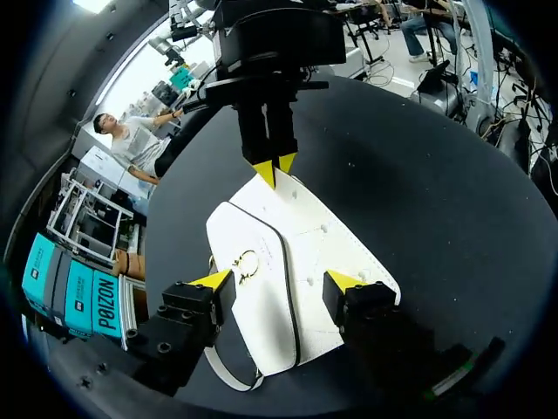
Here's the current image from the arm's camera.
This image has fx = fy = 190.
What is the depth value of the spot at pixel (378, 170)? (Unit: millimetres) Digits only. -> 191
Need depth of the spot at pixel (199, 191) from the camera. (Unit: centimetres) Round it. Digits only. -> 39
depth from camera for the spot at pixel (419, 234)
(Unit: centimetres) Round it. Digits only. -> 14
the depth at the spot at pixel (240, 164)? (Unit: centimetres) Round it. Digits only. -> 35
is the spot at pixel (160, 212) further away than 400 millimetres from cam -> yes
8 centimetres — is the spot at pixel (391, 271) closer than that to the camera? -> no
